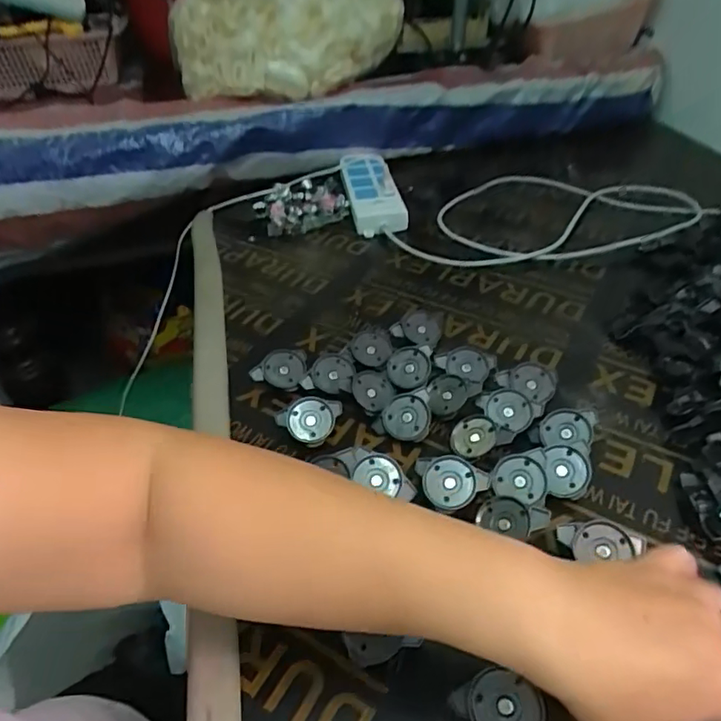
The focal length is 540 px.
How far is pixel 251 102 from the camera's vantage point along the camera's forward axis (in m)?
0.885

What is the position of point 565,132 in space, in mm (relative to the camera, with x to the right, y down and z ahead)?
(386, -430, 1012)

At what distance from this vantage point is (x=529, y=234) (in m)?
0.787

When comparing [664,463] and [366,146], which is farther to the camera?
[366,146]

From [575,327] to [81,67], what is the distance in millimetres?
1020

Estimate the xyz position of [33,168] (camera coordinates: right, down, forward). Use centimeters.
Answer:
(-46.8, -27.6, 77.0)

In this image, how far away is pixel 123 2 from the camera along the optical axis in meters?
1.037

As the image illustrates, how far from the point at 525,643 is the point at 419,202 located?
776 millimetres

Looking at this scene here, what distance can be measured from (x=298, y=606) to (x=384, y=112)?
812mm

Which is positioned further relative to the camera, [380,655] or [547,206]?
[547,206]

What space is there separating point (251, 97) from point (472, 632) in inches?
33.74

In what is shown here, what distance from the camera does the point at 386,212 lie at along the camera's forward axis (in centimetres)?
79.2

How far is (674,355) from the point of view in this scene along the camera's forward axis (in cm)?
55.2

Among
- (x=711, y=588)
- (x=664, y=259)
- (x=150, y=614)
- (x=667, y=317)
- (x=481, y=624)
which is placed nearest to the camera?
(x=481, y=624)

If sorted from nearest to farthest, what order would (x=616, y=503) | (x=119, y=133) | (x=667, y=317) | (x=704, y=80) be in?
(x=616, y=503) → (x=667, y=317) → (x=119, y=133) → (x=704, y=80)

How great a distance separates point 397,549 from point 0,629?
0.460 m

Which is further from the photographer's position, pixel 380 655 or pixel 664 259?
pixel 664 259

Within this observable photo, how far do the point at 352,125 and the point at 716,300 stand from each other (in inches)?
22.84

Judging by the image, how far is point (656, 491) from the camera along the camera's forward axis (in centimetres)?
45.2

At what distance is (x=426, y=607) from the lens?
0.256m

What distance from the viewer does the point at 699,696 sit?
24.1 cm

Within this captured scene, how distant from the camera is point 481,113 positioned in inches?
37.19

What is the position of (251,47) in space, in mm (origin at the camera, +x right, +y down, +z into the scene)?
(-164, -469, 805)
